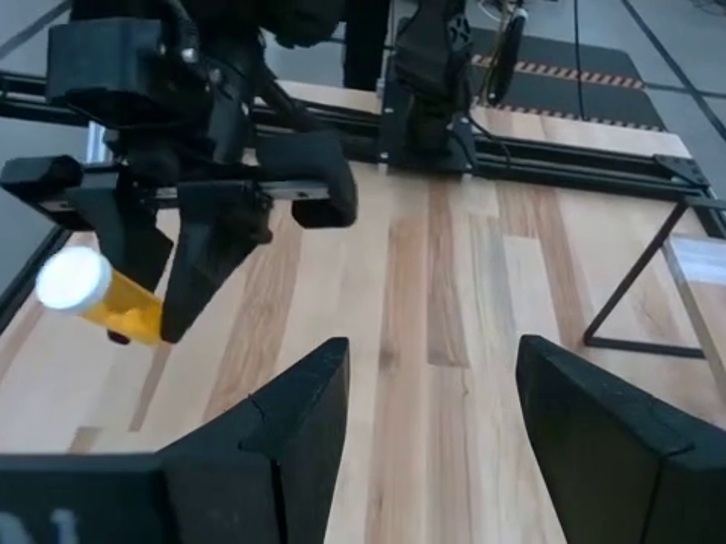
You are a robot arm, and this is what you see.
How long is the small orange bottle?
A) 5.3 cm
B) 10.3 cm
A
